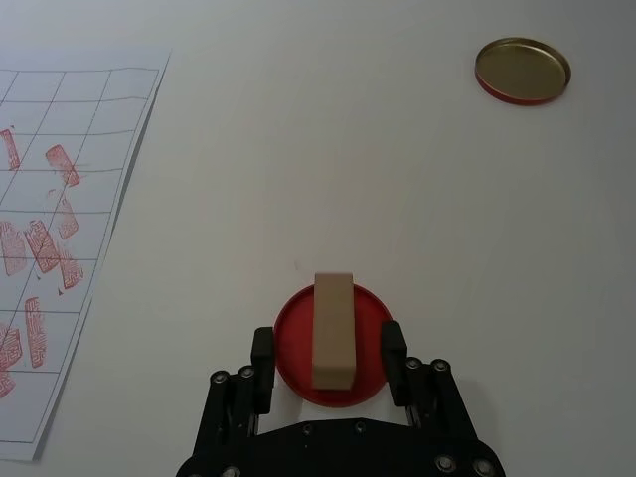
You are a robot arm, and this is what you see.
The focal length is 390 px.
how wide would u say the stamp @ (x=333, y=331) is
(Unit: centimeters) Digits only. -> 1.8
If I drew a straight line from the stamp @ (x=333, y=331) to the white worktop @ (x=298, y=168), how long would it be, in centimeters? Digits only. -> 12.0
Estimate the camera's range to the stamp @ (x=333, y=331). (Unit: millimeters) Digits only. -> 164
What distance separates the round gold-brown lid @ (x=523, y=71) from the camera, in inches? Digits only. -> 10.5
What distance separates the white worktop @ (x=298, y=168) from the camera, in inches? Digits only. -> 9.8
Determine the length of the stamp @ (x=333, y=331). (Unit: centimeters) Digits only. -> 5.1
